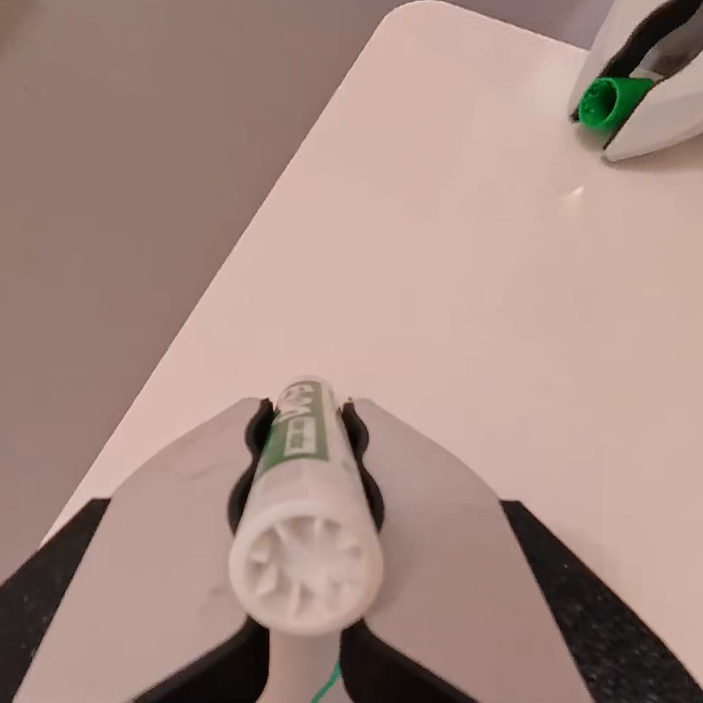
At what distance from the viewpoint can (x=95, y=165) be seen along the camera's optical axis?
236 mm

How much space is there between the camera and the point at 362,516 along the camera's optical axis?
2.49 inches

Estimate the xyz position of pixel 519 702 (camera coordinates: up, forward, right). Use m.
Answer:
(-0.041, 0.058, 0.019)

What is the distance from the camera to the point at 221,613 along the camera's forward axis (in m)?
0.067

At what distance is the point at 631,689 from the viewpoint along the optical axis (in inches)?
2.39

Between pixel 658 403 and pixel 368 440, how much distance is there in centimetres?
13.3

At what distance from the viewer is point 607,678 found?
0.062 m

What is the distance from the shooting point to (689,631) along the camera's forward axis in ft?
0.532

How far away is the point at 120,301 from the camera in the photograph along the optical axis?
20.8cm

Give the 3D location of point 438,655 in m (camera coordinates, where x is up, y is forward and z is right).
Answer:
(-0.038, 0.063, 0.011)

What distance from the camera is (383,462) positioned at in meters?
0.102

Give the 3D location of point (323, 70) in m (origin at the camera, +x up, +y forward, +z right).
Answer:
(0.115, 0.260, -0.014)

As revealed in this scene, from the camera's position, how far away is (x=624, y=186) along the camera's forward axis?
235 mm
